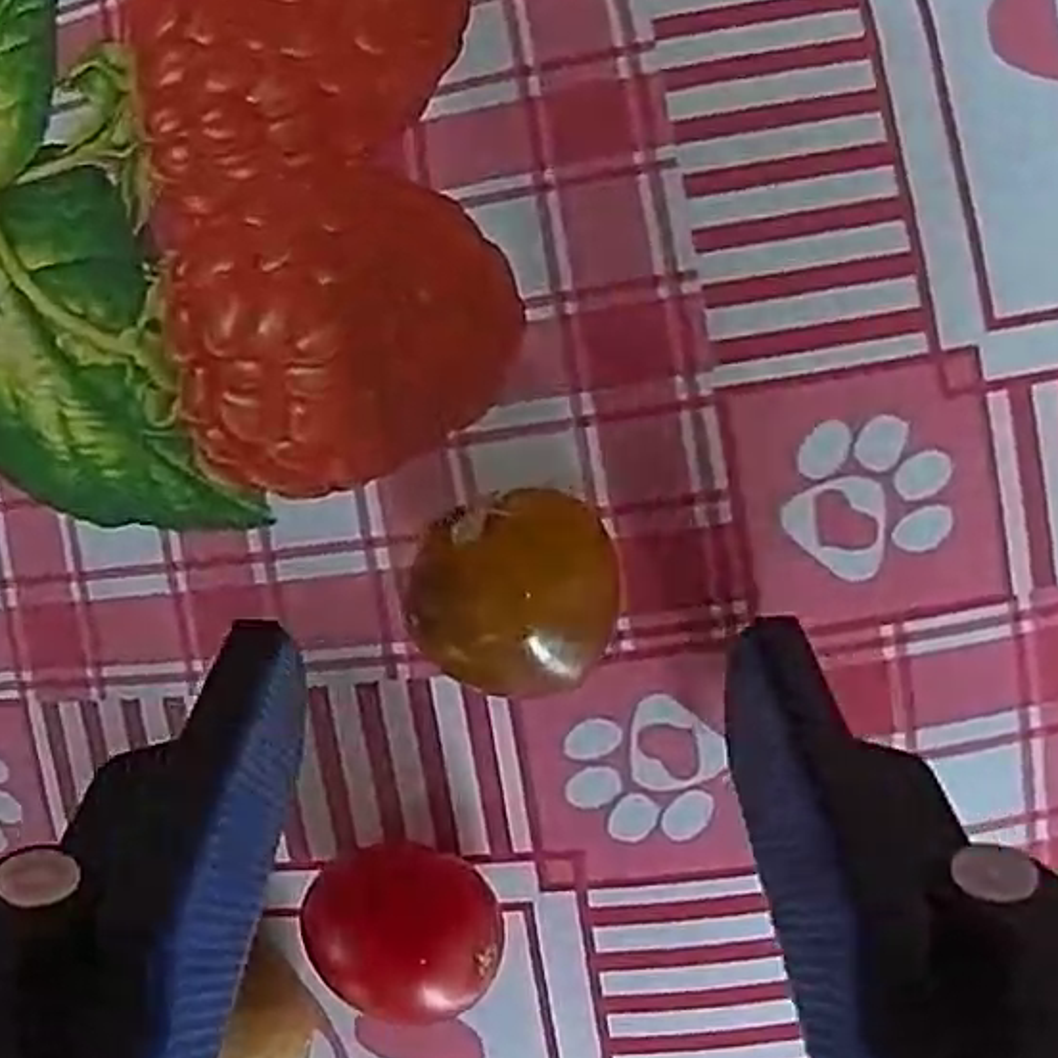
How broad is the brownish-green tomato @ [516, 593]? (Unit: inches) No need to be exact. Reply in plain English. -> A gripper closing on the brownish-green tomato @ [516, 593] needs an opening of about 1 in.
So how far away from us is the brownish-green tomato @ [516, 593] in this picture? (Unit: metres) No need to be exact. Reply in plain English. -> Seen from the camera, the brownish-green tomato @ [516, 593] lies at a depth of 0.12 m.
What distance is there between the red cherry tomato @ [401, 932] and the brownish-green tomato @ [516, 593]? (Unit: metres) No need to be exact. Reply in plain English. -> Measured point to point, the red cherry tomato @ [401, 932] and the brownish-green tomato @ [516, 593] are 0.04 m apart.
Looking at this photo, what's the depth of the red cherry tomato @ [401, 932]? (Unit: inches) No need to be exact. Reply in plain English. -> The estimated depth of the red cherry tomato @ [401, 932] from the camera is 5 in.
